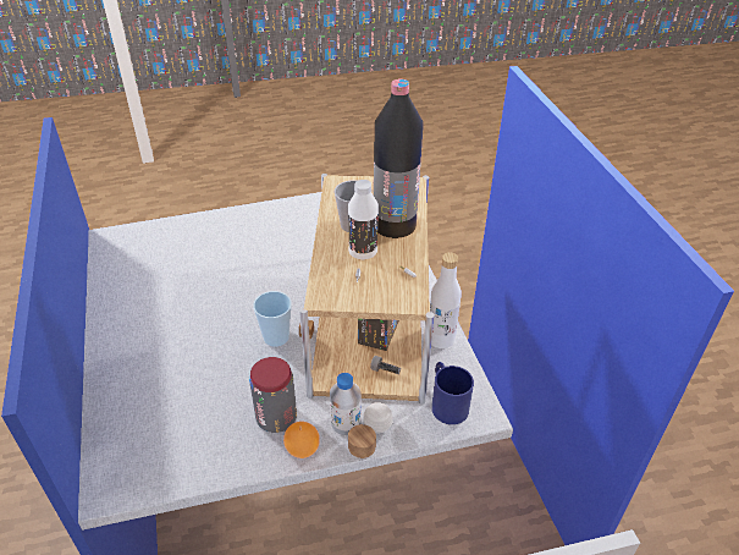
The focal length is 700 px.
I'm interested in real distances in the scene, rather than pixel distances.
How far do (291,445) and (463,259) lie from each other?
1.81 m

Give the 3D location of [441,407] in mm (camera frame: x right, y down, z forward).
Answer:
(136, 247, 1350)

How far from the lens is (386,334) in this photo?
145.2cm

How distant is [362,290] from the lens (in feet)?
4.24

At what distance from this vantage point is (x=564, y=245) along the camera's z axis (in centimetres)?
173.7

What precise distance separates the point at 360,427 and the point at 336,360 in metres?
0.19

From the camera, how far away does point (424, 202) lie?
4.888 feet

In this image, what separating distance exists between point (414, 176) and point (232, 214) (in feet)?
2.30

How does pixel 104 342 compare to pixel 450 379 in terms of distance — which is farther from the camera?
pixel 104 342

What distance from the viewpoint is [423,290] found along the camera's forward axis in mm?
1293

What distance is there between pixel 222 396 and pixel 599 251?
2.869 ft

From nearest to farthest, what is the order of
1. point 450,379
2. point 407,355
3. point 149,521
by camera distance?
1. point 450,379
2. point 407,355
3. point 149,521

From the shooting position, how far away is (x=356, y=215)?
4.220 feet

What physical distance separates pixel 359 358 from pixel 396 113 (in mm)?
519

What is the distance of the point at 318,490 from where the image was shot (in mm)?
2162

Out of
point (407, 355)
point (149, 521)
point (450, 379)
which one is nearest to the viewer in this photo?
point (450, 379)

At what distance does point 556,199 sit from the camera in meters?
1.74

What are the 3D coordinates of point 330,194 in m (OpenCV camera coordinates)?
(-0.084, -0.177, 1.508)

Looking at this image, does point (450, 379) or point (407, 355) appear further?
point (407, 355)

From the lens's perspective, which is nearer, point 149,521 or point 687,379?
point 687,379

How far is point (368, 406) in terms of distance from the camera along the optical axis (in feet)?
4.42

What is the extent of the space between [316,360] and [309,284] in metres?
0.23

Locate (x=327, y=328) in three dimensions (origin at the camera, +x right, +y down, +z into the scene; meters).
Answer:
(-0.091, 0.111, 1.534)
